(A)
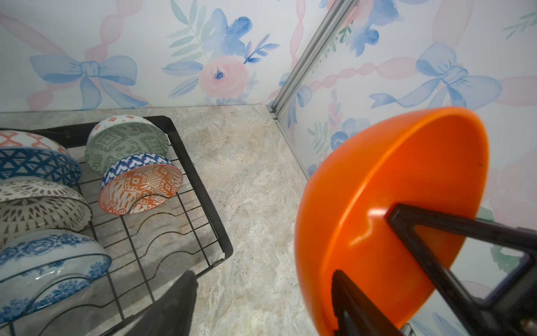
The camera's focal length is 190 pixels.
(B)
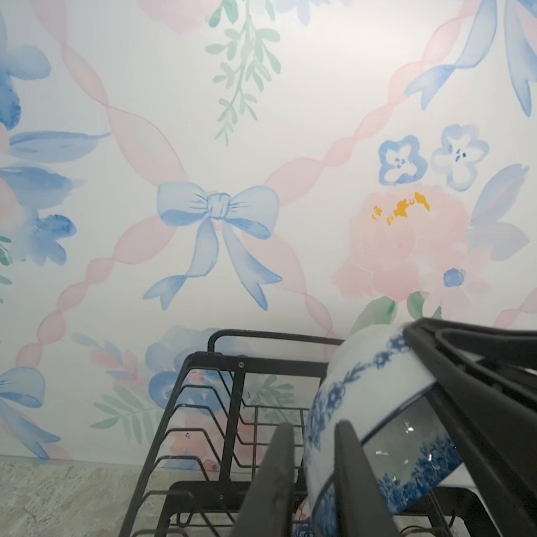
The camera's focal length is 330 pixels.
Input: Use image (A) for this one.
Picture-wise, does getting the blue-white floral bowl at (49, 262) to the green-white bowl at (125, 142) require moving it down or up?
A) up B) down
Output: A) up
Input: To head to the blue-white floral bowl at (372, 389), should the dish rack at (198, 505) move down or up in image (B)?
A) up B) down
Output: A) up
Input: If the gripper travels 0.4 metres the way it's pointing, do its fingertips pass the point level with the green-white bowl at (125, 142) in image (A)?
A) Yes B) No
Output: A) Yes
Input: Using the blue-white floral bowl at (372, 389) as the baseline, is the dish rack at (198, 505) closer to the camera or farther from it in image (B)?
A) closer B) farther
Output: B) farther
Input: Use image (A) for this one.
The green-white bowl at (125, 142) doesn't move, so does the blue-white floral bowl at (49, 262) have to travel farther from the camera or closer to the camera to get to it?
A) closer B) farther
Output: B) farther
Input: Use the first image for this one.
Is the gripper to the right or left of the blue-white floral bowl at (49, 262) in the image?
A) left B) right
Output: B) right
